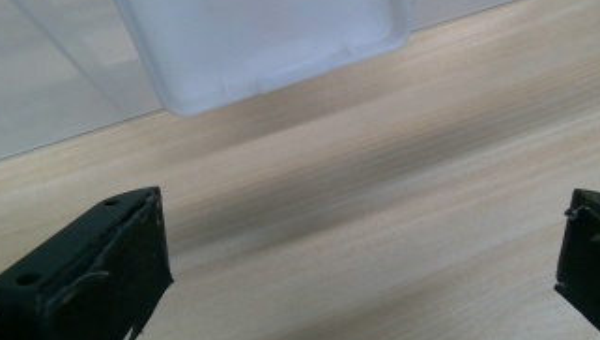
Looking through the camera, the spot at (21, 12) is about nineteen centimetres away.
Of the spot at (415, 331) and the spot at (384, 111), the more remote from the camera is the spot at (384, 111).
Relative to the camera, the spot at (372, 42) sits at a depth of eleven centimetres.
